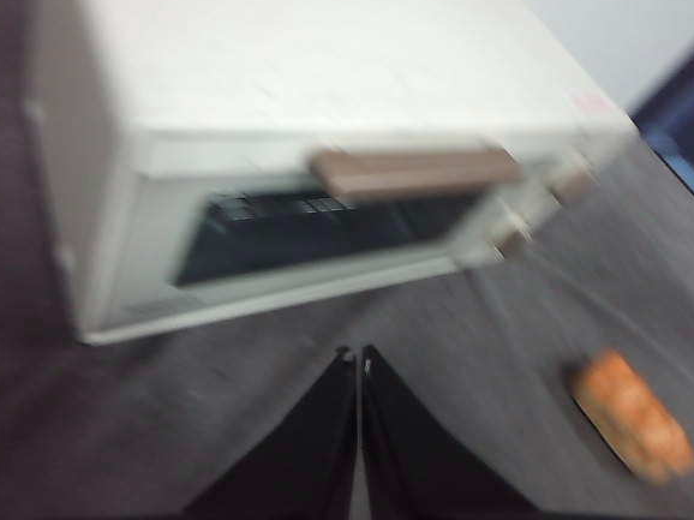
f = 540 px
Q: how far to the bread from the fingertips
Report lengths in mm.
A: 420 mm.
